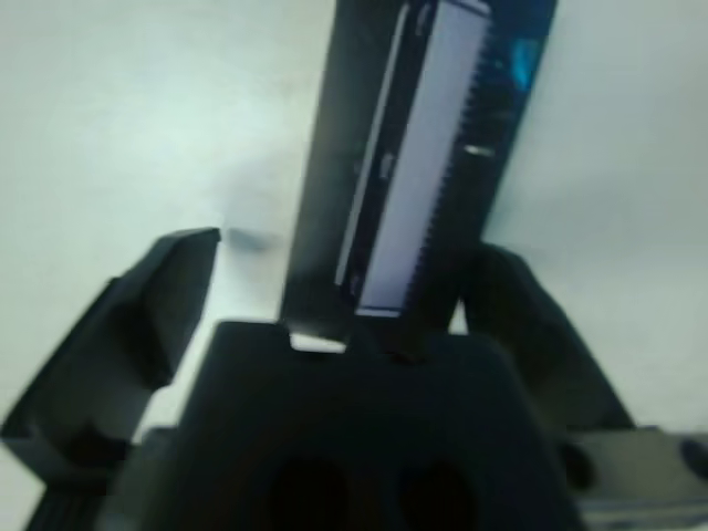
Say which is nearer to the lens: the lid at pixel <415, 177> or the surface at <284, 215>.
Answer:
lid at pixel <415, 177>
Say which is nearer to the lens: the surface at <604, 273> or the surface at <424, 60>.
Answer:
surface at <424, 60>
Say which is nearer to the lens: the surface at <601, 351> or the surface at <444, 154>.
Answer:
surface at <444, 154>
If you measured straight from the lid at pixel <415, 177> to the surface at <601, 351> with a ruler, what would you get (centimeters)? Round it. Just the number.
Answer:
10
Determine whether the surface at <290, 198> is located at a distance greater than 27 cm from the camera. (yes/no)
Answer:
no
